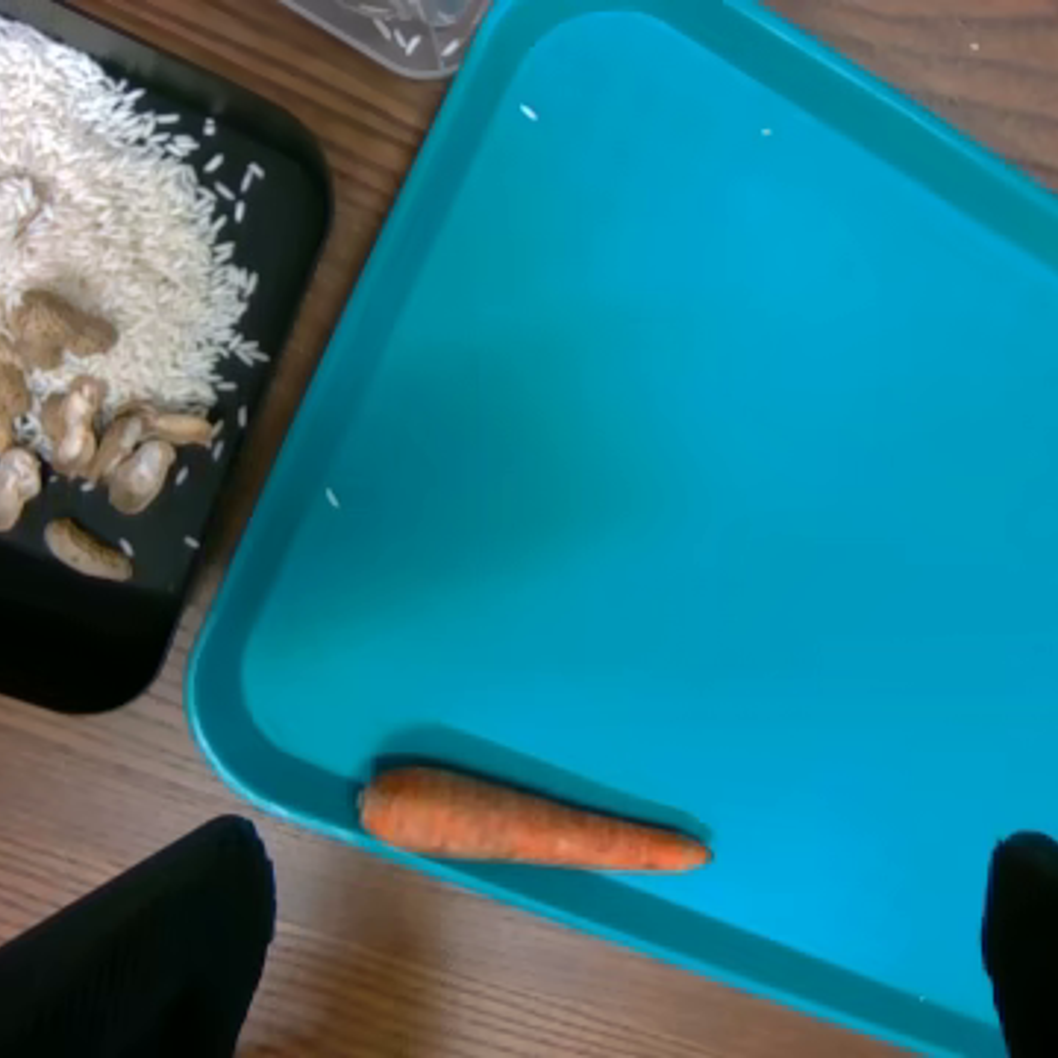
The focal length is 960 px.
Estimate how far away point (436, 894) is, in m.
0.360
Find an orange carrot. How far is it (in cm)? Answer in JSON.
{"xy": [442, 812], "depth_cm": 32.3}
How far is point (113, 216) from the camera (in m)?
0.279
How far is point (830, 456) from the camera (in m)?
0.336
